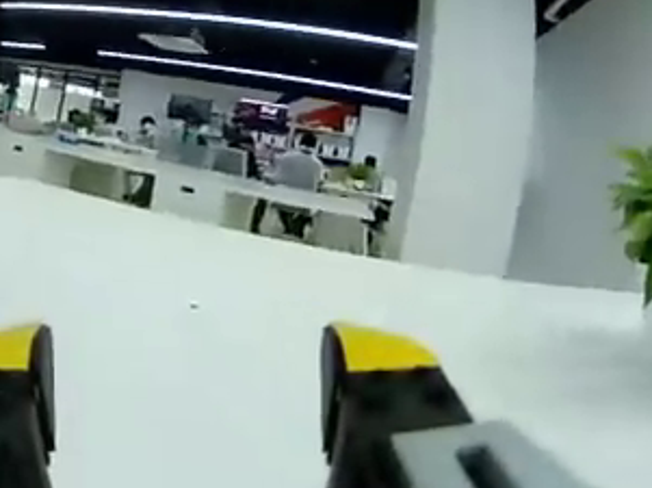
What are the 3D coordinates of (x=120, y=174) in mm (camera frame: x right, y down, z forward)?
(-1477, -478, 3039)

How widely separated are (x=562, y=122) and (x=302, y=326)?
2.860 meters

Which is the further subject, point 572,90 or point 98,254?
point 572,90

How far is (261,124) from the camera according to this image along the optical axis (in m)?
4.476

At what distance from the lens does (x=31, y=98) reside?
364.1 cm

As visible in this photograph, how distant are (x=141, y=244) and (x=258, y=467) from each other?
1.770ft

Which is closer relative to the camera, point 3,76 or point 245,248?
point 245,248

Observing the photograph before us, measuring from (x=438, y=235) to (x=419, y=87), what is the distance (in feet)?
2.911

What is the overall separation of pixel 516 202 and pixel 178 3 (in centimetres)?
347.8

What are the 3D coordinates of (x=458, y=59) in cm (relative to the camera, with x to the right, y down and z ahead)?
(77.4, -94.2, 231.2)

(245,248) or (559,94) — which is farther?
(559,94)

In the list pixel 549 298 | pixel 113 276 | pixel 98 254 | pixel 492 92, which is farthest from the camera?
pixel 492 92

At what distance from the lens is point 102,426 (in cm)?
24.4

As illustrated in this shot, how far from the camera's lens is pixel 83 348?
327mm

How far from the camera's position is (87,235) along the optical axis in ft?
2.163

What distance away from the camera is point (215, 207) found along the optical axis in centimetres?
230.6

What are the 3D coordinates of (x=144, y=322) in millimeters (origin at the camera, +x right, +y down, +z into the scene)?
(-171, 82, 420)

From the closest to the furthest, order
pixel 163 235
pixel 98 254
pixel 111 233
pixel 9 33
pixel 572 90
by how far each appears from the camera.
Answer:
pixel 98 254
pixel 111 233
pixel 163 235
pixel 572 90
pixel 9 33

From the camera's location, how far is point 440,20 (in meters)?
2.281

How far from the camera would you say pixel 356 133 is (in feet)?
15.041

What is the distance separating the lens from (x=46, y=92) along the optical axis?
3.659 m

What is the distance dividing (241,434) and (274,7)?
422.8 centimetres

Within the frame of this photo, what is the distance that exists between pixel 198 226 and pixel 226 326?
1.860ft
